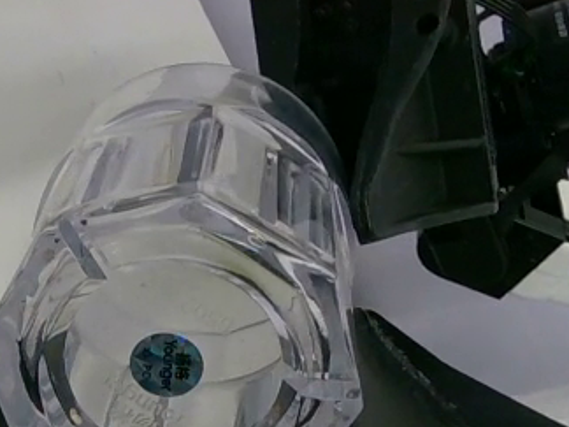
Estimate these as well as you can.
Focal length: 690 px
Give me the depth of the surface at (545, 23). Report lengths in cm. 29.8
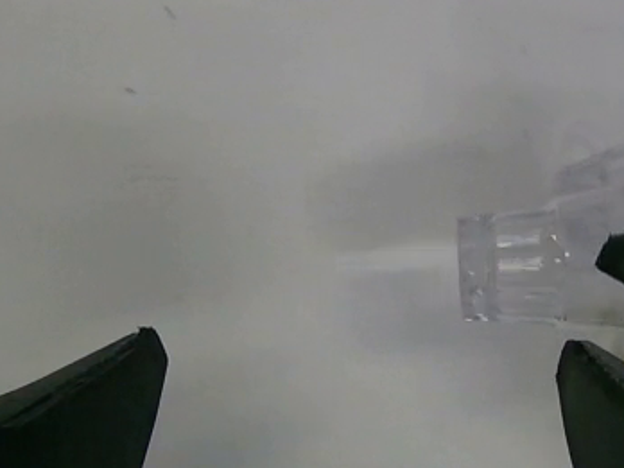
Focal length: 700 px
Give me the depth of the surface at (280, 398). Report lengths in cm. 39.6
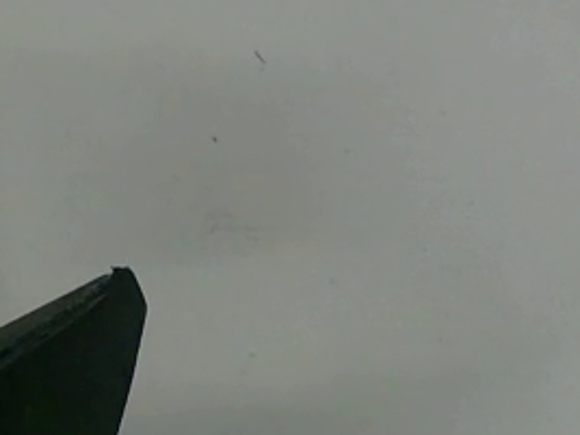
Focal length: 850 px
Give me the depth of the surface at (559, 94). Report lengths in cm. 55.1
